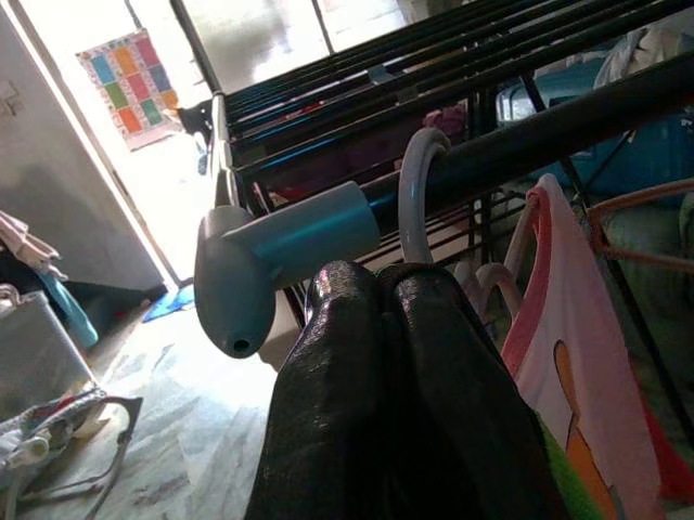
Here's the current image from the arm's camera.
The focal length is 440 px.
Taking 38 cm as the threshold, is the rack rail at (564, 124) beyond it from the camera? nope
